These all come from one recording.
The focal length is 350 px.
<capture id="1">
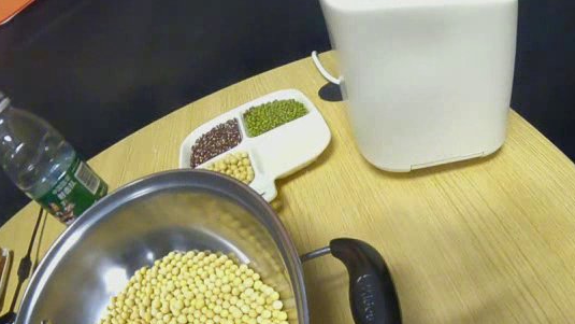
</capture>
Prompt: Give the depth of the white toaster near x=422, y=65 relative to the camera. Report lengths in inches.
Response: 7.4in

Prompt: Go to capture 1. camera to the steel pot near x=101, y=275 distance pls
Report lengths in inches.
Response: 10.3in

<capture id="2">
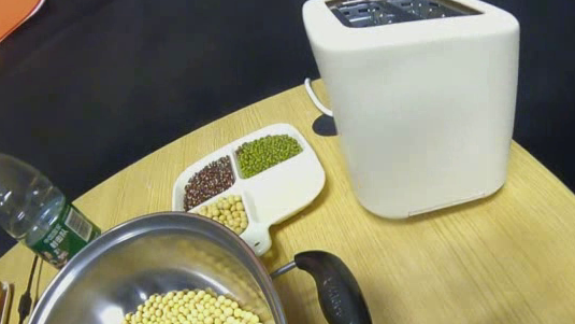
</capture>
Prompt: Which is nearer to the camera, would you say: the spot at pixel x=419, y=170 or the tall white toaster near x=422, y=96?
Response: the tall white toaster near x=422, y=96

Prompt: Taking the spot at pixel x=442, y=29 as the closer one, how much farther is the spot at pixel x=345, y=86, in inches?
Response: 1.2in

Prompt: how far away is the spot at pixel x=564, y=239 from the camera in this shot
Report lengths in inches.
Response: 6.9in

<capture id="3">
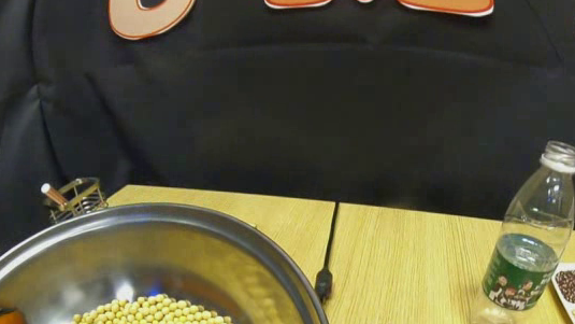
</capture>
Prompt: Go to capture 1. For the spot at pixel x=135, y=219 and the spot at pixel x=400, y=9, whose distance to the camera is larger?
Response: the spot at pixel x=135, y=219

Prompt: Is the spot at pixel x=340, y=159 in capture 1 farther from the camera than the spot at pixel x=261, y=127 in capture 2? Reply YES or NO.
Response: NO

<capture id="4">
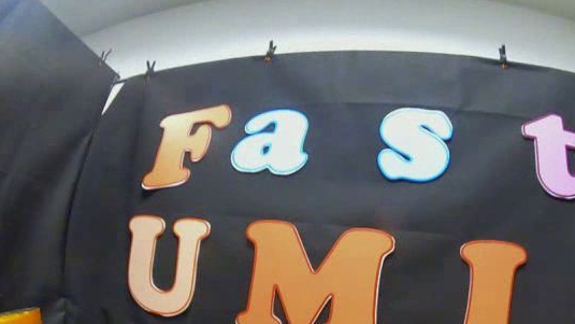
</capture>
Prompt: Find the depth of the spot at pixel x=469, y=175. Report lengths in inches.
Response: 29.7in

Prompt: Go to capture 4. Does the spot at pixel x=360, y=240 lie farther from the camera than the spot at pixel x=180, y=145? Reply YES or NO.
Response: NO

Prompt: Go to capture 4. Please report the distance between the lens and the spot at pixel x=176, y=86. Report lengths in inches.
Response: 46.3in

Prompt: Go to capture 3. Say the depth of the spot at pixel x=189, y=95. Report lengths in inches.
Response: 24.9in

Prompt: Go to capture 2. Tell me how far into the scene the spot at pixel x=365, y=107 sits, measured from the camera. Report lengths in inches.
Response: 7.1in

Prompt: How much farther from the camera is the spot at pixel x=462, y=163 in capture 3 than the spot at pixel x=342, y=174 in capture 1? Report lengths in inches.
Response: 9.9in

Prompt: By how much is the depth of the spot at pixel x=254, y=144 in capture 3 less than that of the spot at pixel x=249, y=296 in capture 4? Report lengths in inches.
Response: 4.6in

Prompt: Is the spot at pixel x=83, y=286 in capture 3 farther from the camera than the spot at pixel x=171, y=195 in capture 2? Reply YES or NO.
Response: NO

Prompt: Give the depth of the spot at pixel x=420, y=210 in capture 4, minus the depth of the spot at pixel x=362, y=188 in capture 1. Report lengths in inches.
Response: 18.9in

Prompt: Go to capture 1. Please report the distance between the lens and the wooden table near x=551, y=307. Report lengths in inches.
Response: 5.4in

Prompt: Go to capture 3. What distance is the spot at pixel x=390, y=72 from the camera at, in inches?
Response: 20.7in

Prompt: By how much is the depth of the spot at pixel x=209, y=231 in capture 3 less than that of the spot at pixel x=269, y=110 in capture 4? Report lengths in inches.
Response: 32.8in

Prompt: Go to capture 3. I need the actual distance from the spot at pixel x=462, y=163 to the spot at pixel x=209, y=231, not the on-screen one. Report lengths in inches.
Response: 19.1in

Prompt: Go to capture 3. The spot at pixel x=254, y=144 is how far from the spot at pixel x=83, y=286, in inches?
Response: 18.2in

